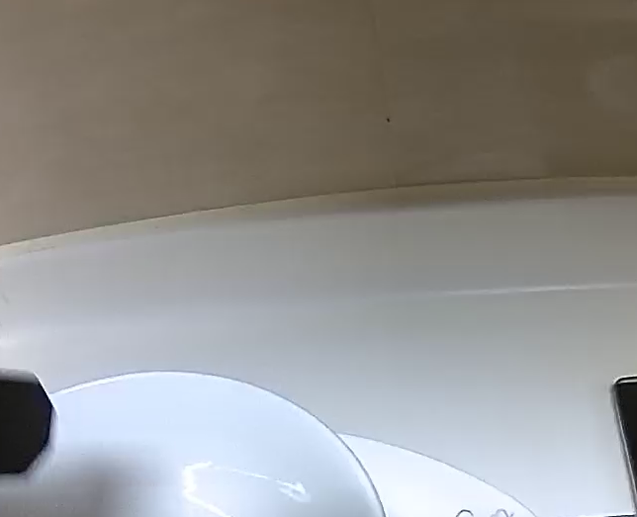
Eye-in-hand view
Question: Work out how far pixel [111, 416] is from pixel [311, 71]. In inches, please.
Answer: Looks like 9 inches.

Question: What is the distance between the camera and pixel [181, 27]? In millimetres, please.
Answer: It's 335 millimetres away.

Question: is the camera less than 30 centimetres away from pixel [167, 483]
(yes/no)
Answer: Yes

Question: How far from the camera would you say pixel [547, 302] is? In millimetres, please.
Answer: The camera is 360 millimetres from pixel [547, 302].

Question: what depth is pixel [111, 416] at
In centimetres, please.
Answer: About 17 centimetres from the camera.

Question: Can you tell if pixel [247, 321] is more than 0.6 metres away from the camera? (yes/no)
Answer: No

